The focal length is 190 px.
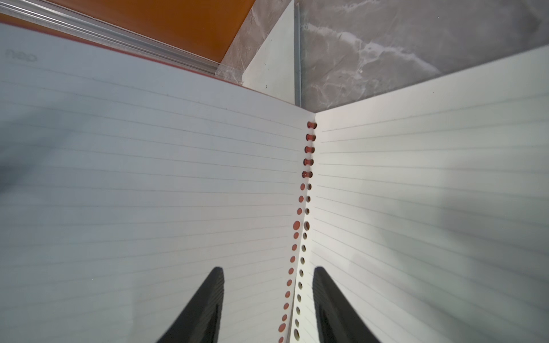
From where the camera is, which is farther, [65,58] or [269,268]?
[269,268]

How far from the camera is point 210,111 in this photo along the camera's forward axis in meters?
0.121

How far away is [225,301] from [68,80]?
14.7 centimetres

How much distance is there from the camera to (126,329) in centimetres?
10.6

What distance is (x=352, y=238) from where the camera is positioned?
4.98 inches

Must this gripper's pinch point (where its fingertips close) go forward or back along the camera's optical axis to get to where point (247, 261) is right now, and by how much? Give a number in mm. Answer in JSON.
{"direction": "forward", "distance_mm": 45}

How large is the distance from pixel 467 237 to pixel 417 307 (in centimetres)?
3.9

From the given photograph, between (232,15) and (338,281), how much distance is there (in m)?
0.535

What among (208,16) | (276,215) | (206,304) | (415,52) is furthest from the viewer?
(208,16)

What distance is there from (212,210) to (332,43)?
15.8 centimetres

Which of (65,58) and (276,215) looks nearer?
(65,58)

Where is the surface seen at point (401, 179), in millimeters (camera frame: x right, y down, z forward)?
(72, 6, 104)

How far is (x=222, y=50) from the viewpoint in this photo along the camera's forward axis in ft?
1.904

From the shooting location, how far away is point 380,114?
0.118 meters

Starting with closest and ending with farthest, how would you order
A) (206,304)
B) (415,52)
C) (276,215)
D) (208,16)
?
(206,304) < (415,52) < (276,215) < (208,16)

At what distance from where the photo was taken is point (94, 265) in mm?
97

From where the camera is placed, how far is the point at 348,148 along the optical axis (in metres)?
0.137

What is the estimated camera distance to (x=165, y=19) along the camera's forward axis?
48.8cm

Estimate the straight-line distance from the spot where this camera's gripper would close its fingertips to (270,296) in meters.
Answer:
0.073

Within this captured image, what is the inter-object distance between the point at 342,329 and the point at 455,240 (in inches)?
2.52

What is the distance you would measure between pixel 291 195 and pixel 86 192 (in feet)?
0.413

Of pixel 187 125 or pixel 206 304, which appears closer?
pixel 206 304

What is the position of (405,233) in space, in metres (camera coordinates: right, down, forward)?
(0.071, 0.032, 0.100)

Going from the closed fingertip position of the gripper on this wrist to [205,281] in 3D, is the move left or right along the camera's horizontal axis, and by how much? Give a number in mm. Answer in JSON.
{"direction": "left", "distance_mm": 28}

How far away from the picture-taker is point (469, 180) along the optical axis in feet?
0.266

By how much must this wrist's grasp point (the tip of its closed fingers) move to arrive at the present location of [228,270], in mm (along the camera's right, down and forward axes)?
(-29, 15, 38)

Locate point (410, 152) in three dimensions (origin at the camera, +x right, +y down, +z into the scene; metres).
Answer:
(0.075, -0.008, 0.102)
